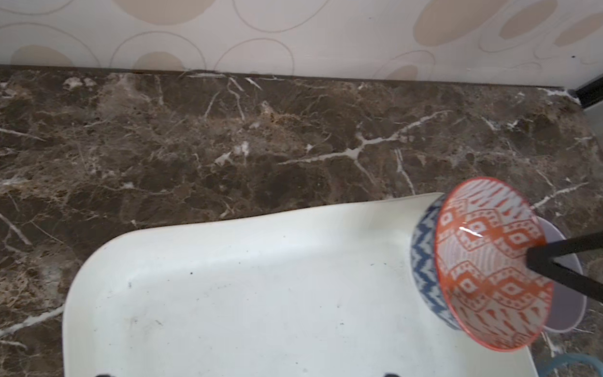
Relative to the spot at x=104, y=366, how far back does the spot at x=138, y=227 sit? 48 millimetres
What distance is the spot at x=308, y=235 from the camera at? 327 millimetres
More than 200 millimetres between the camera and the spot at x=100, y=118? Yes
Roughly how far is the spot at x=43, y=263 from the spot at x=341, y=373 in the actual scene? 279 millimetres
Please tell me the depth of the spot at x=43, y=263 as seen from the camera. 228 millimetres
